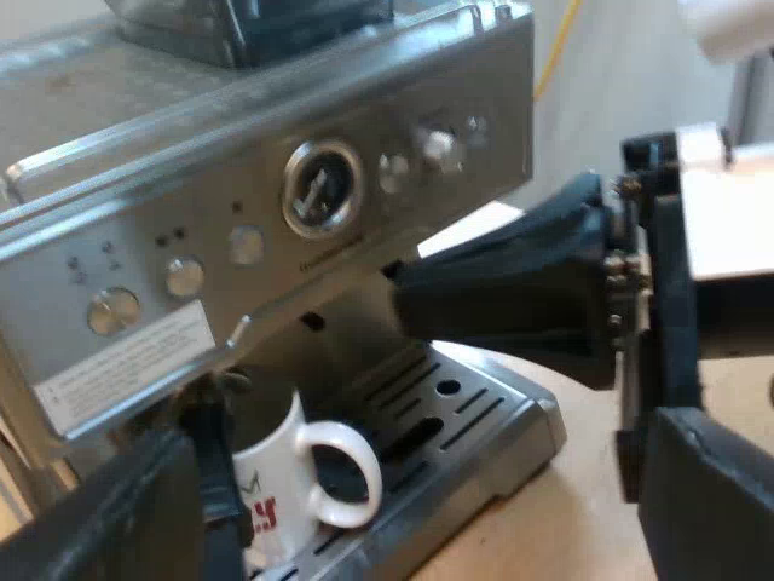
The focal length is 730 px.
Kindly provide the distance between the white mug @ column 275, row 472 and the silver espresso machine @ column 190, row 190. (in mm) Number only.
175

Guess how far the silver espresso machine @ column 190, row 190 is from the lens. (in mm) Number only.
279

